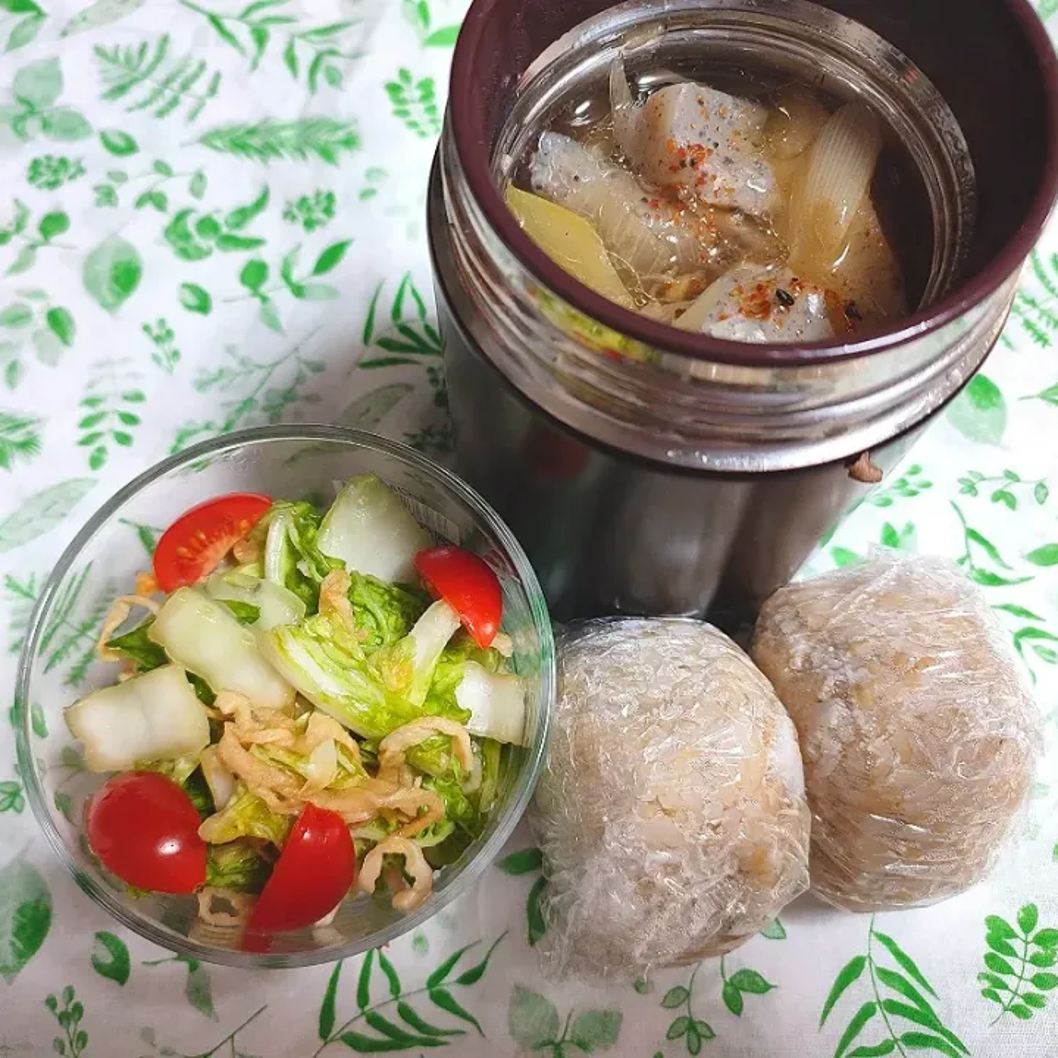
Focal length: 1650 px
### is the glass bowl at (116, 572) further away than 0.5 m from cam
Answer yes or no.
No

